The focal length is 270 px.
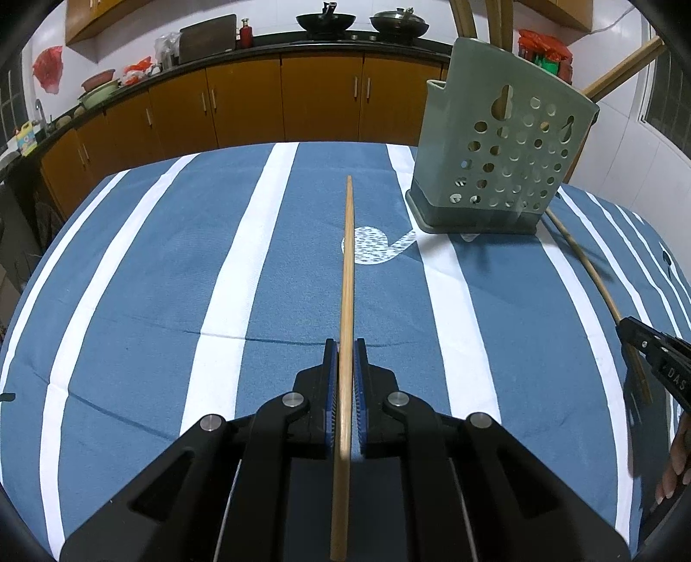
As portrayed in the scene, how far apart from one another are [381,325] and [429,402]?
0.163 feet

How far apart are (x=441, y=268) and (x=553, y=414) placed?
12.4 centimetres

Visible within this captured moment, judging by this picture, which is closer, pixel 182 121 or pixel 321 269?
pixel 321 269

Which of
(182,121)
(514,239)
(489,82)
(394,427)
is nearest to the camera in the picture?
(394,427)

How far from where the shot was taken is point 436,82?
13.5 cm

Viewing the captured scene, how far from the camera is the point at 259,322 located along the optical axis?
0.463ft

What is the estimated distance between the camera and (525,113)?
116 millimetres

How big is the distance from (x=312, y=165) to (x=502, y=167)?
0.591 ft

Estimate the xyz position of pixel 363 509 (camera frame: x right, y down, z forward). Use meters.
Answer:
(0.008, 0.099, 0.083)

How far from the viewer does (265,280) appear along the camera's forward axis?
159mm

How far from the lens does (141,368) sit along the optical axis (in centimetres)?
11.5

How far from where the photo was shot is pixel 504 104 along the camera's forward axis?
11.3 centimetres

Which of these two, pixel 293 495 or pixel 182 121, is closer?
pixel 293 495

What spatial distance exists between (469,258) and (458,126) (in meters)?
0.095

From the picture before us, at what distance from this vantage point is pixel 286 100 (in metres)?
1.065

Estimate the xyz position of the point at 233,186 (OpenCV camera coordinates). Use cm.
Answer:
(-10.5, -8.8, 22.6)

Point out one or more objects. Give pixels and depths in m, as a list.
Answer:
- striped cloth (151, 281): 0.153 m
- pale green perforated holder (505, 151): 0.142 m

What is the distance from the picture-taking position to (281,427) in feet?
0.219
